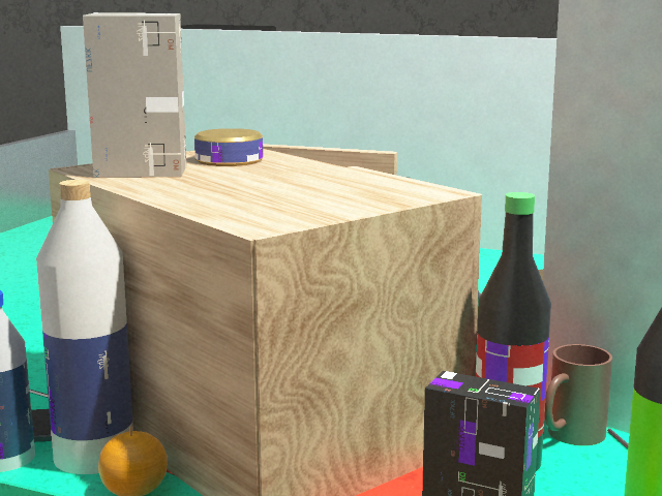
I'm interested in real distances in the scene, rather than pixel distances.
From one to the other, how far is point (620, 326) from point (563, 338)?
79 millimetres

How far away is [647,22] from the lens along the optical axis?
1.037 m

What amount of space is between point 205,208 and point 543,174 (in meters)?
1.020

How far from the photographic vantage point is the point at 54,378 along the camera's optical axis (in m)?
1.043

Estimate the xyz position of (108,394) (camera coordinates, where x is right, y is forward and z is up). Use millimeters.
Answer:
(-236, 1049, -155)

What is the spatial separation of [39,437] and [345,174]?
466 mm

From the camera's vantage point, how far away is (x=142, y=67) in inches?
43.45

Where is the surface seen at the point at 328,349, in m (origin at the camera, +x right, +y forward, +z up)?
(-0.002, 0.949, -0.098)

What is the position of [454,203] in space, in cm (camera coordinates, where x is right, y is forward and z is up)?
(12.8, 101.9, 4.7)

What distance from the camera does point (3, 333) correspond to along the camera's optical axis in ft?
3.435

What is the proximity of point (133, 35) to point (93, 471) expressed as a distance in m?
0.479

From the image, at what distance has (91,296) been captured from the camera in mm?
1014

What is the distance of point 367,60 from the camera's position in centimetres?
193.6

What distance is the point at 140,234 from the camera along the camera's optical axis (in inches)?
40.43

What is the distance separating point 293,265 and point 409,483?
297 millimetres

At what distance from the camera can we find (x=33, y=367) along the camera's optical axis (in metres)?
1.356

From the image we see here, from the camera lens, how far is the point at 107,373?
1.043 m

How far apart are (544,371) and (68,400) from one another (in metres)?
0.503
